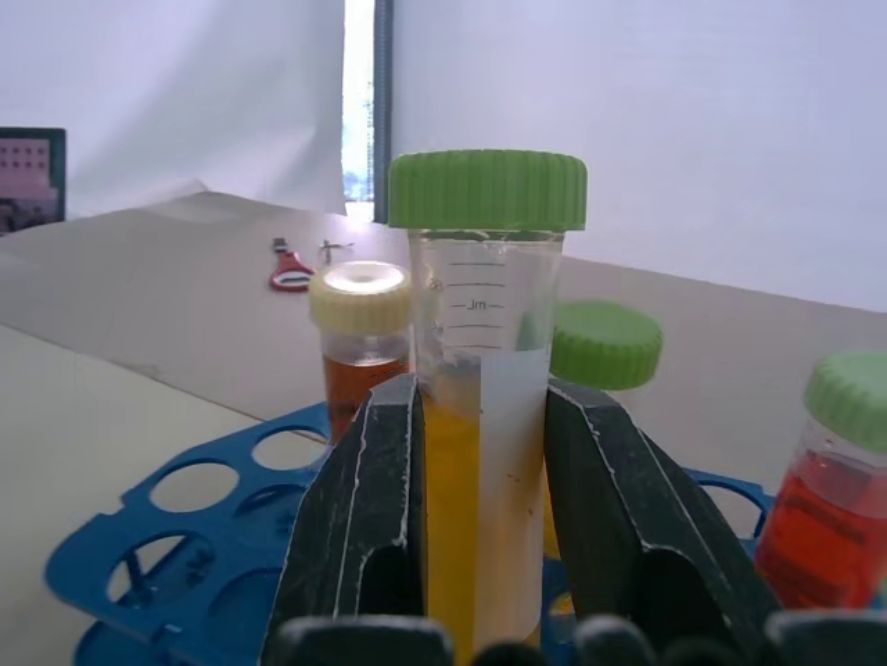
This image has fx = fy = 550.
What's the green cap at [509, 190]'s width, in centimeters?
1.1cm
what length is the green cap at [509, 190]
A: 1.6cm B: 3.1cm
B: 3.1cm
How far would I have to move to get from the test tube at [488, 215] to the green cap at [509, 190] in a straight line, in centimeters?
0.5cm
